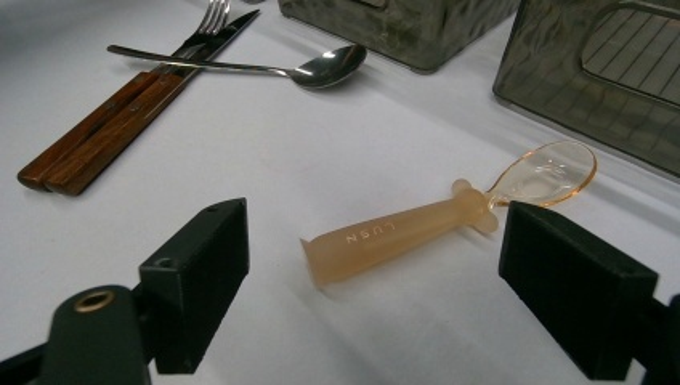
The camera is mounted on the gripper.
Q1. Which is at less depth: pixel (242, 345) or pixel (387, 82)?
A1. Pixel (242, 345), it seems.

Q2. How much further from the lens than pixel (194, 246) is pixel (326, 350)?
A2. That's about 0.056 m.

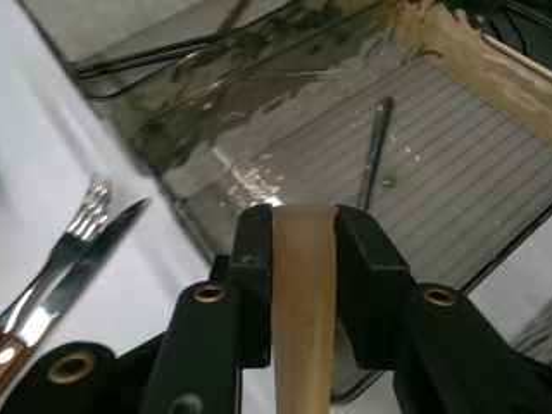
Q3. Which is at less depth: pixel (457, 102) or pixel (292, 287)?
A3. Pixel (292, 287), it seems.

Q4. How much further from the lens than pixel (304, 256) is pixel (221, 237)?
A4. That's about 0.151 m.

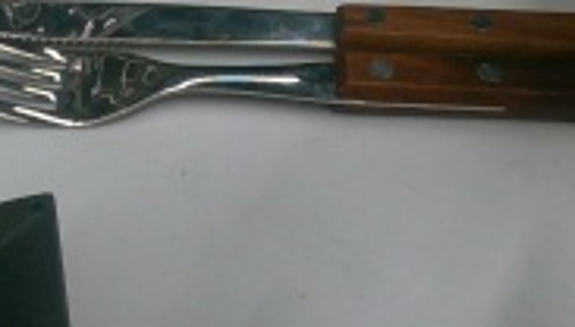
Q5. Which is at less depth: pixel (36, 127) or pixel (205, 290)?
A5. Pixel (205, 290), it seems.

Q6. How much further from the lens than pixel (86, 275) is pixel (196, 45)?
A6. That's about 0.035 m.

